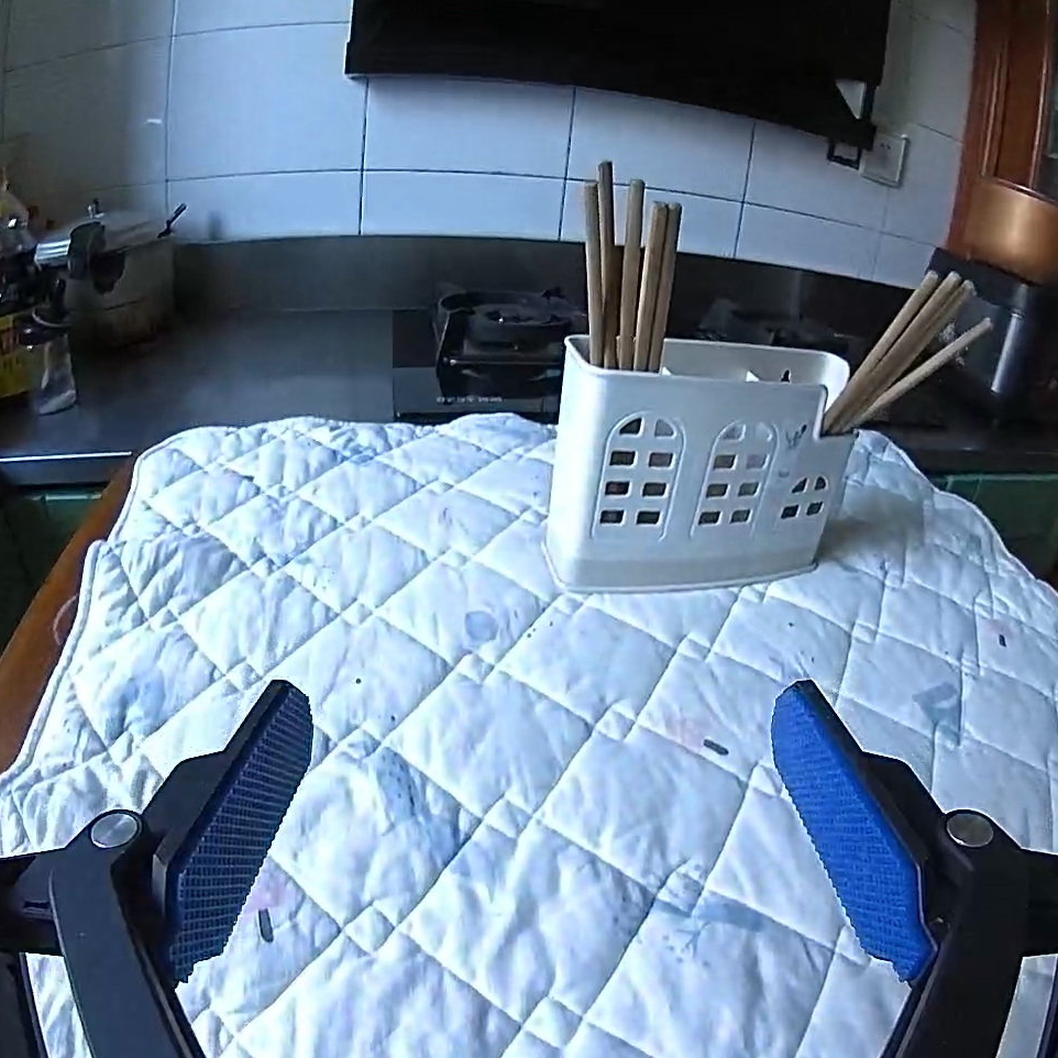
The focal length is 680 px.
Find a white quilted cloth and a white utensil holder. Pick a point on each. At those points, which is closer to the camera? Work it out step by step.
White quilted cloth: at (561, 970), depth ≈ 20.6 cm
White utensil holder: at (695, 474), depth ≈ 38.2 cm
Comparison: 20.6 < 38.2
Closer: white quilted cloth
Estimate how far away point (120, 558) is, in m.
0.364
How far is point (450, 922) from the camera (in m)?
0.221
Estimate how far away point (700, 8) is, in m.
0.813
